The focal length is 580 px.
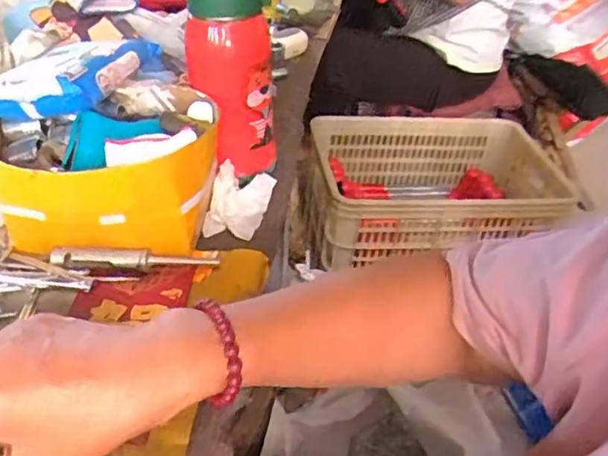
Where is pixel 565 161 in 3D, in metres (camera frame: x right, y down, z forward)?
(0.837, -0.213, 1.857)

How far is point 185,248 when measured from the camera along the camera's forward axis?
486mm

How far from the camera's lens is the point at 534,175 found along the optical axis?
161.8 cm

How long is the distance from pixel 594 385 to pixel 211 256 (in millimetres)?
296

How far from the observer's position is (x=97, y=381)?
0.973ft

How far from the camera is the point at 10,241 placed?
0.492 meters

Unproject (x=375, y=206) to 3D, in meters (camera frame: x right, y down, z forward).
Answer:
(0.138, -0.043, 1.130)

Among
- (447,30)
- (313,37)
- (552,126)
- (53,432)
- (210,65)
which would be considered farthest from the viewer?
(552,126)

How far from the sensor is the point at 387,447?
995 mm

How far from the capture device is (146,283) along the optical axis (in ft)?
1.533

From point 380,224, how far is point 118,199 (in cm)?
76.9

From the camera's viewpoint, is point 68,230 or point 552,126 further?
point 552,126

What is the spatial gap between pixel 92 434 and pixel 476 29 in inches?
55.32

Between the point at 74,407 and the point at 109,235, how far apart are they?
200 mm

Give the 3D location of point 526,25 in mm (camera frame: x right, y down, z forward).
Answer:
(711, -647, 1859)

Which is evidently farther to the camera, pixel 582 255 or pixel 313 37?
pixel 313 37

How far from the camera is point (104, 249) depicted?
1.559ft

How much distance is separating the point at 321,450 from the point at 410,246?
447 mm

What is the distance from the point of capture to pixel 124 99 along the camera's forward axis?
53.2cm

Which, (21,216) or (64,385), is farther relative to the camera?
(21,216)

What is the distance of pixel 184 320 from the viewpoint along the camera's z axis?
0.332 meters

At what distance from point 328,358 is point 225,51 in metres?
0.289

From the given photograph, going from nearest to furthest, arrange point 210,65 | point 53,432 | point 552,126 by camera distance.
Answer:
point 53,432, point 210,65, point 552,126
